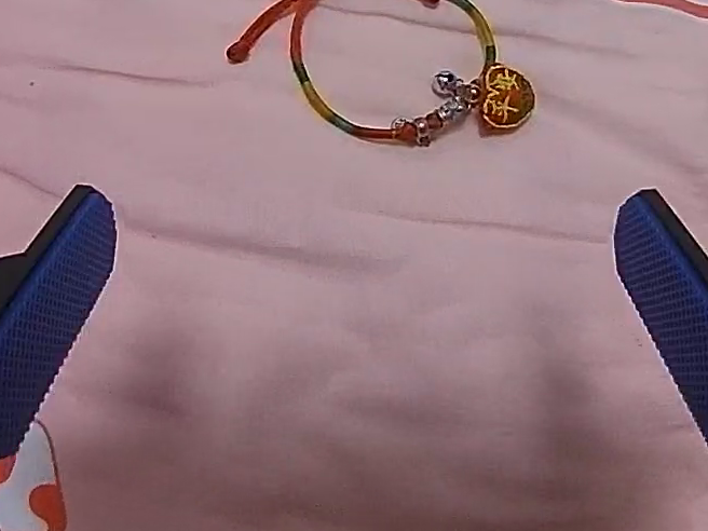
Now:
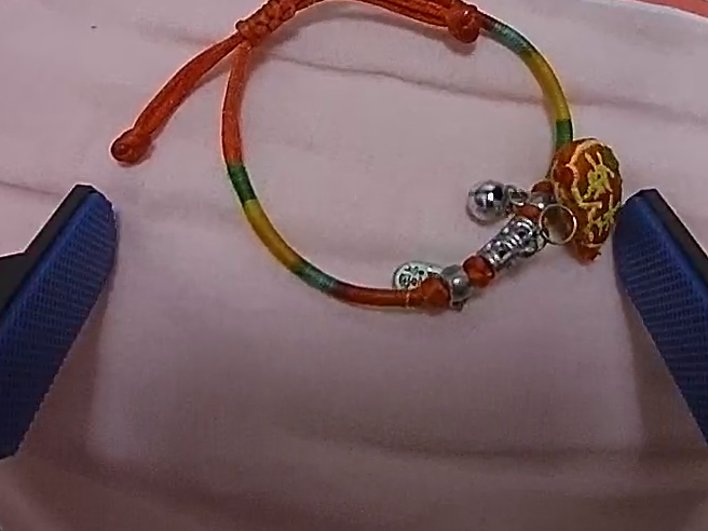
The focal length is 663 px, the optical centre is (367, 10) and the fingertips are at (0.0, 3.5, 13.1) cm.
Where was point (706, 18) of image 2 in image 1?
out of view
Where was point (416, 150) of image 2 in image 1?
[403, 56]
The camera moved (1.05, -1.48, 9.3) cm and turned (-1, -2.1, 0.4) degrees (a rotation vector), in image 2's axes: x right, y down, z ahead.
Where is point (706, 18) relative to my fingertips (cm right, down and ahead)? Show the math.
In image 1: out of view, so can't triangulate
Estimated depth ≈ 13.6 cm
Right of the camera ≈ 7.7 cm
Down from the camera ≈ 0.2 cm
Offset = (right, down, depth) - fingertips = (7.7, 0.2, 13.6) - (0.0, 3.5, 13.1) = (7.7, -3.3, 0.5) cm
Between the fingers? no
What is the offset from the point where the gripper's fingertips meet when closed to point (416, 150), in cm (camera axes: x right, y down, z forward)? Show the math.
In image 1: (403, 56)
Lens distortion: small
With the camera's turn undone = (403, 56) rotated by (1, 2.1, -0.4) degrees = (428, 44)
Disparity in y = 44 - 150 = -106 px
Pixels from centre = 44 - 10 = 34 px
Depth = (focal length × move down - pixels from centre × move ahead) / disparity = (663 × (-1.48) - 34 × 9.3) / (-106) = (-981.24 - 316.2) / (-106) = -1297.44 / (-106) = 12.2 cm
Right of the camera = (x - centre x) × depth / focal length = (416 - 367) × 12.2 / 663 = 0.9 cm
Down from the camera = (y - centre y) × depth / focal length = (150 - 10) × 12.2 / 663 = 2.6 cm
Offset = (right, down, depth) - fingertips = (0.9, 2.6, 12.2) - (0.0, 3.5, 13.1) = (0.9, -0.9, -0.9) cm
Between the fingers? maybe
